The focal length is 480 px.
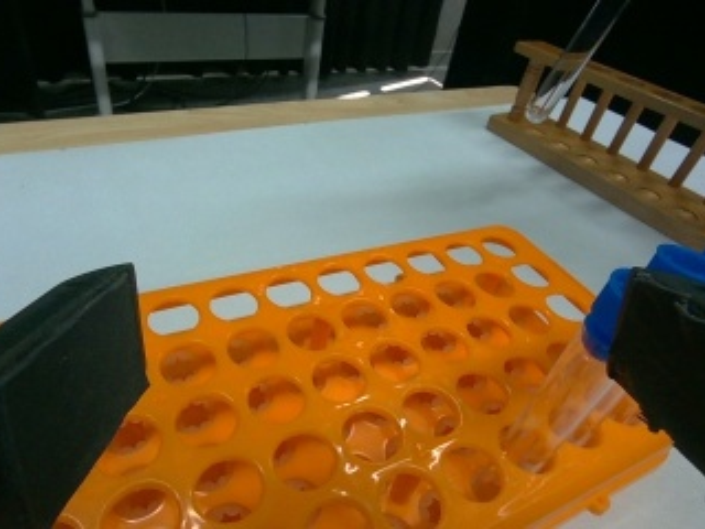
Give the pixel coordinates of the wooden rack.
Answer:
(637,144)

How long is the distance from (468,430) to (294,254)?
163 mm

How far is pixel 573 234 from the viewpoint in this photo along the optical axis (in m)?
0.359

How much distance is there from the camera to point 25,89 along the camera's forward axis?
1.371 m

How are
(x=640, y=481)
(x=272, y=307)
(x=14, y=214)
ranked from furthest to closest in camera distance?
(x=14, y=214) → (x=640, y=481) → (x=272, y=307)

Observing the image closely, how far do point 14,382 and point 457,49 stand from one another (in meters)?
1.753

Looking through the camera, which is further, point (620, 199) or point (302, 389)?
point (620, 199)

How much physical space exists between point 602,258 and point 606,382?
0.246 m

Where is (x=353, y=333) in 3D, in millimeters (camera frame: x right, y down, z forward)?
(0, 26, 179)

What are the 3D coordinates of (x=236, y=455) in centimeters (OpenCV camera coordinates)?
(-3.3, 5.5, 13.5)

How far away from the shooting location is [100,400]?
7.2cm

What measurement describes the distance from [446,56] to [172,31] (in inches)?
66.69

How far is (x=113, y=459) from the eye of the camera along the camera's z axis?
0.132 m

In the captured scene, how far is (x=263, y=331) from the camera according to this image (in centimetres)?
17.3

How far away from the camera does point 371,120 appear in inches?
18.40

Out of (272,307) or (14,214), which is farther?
(14,214)

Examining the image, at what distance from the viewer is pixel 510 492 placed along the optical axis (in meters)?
0.141

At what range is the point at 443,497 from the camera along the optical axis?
137 millimetres
